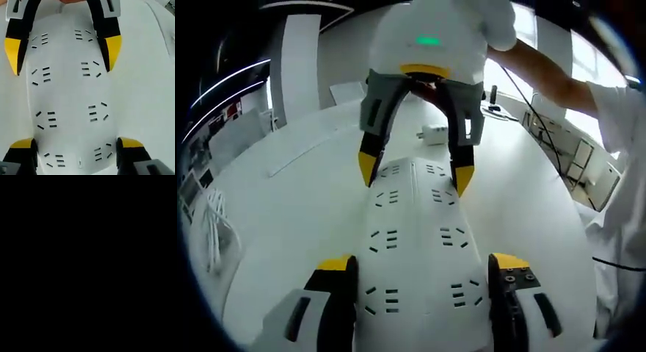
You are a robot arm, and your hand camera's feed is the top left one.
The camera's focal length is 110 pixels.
From the camera's point of view, is point (155, 105) or the strip at (66, 100) farther away?
a) point (155, 105)
b) the strip at (66, 100)
a)
camera to point (51, 136) distance pls
a) 2.0 cm
b) 9.1 cm
c) 4.3 cm
b)
Find the real distance, not the image one, between the strip at (66, 100) and point (131, 112).
a) 9.4 cm
b) 18.7 cm
c) 4.7 cm
d) 2.4 cm
a)
How far away from the viewer does point (131, 112) sit?
a) 13.8 cm
b) 7.3 cm
a)
What's the camera's distance to point (68, 4)?
a) 97.6 cm
b) 52.1 cm
c) 27.9 cm
d) 14.9 cm
d)
Depth to point (48, 13), please.
a) 14.4 cm
b) 7.3 cm
c) 55.3 cm
d) 28.2 cm
a)
Report the depth value at point (120, 102).
a) 13.8 cm
b) 9.1 cm
c) 6.0 cm
a)
What is the direct line distance between point (133, 96) and point (68, 4)?
a) 19.3 cm
b) 9.5 cm
a)
